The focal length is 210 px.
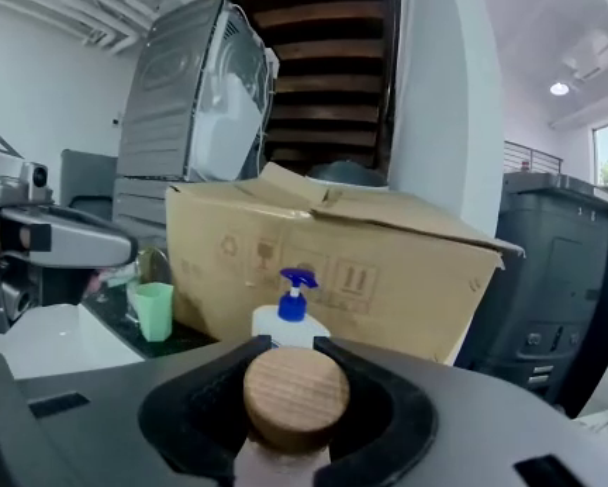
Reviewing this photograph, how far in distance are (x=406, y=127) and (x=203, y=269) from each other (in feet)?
4.773

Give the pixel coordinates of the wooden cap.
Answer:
(297,394)

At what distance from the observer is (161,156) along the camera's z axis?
26.24 inches

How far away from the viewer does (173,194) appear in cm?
33.6

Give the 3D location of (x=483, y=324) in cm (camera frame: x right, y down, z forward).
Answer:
(61.7, 28.8, 59.0)

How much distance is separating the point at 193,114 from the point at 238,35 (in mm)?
449

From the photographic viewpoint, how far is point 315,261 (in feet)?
0.853

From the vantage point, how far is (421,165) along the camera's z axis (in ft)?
2.547

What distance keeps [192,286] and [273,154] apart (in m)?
2.221

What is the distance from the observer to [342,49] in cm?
117.0

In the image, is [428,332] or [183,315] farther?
[183,315]

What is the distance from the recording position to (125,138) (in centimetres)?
71.2

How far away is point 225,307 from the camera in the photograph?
1.123 ft

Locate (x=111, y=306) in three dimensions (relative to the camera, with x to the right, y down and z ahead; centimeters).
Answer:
(-43.4, 14.9, 37.6)

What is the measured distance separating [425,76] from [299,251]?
101.9cm

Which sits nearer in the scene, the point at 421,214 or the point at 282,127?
the point at 421,214

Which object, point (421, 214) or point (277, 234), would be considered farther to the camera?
point (421, 214)

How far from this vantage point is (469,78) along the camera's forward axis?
0.344 m
